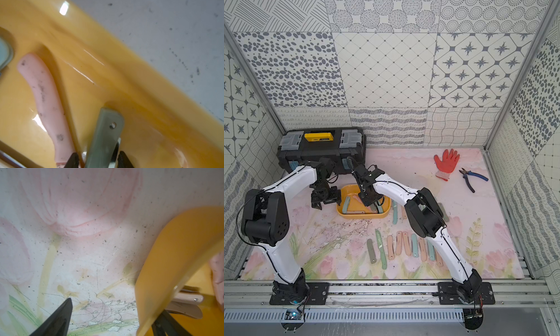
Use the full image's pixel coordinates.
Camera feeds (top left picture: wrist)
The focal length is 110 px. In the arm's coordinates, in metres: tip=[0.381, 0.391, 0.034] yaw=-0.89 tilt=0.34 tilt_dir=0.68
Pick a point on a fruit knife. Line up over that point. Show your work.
Fruit knife: pixel (103, 144)
Going straight down, the gripper lands at: (97, 159)
Gap right in the image ≈ 0.005 m
Gap up in the image ≈ 0.017 m
Image right, in the arm's axes = (cos(yaw), sin(yaw)) = (cos(-0.89), sin(-0.89)) = (0.629, -0.777)
Image up, in the arm's axes = (-sin(yaw), cos(yaw)) = (0.777, 0.629)
Move = gap right · image right + gap up · image up = 0.005 · (0.629, -0.777) + 0.017 · (0.777, 0.629) = (0.016, 0.007) m
Target = tip + move = (0.381, 0.391) + (0.016, 0.007) = (0.397, 0.398) m
Length of the move = √(0.016² + 0.007²) = 0.017 m
Lined up already (within 0.02 m)? 0.017 < 0.02, so yes
